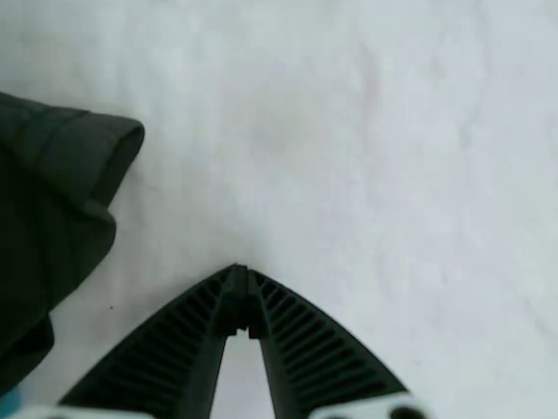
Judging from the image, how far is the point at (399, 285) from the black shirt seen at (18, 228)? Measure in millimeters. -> 94 millimeters
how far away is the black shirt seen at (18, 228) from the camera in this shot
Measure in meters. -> 0.09 meters
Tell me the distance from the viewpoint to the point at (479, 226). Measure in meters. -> 0.11 meters
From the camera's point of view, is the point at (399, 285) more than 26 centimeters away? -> No
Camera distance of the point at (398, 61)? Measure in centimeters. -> 11 centimeters
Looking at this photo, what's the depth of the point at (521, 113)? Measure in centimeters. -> 11 centimeters
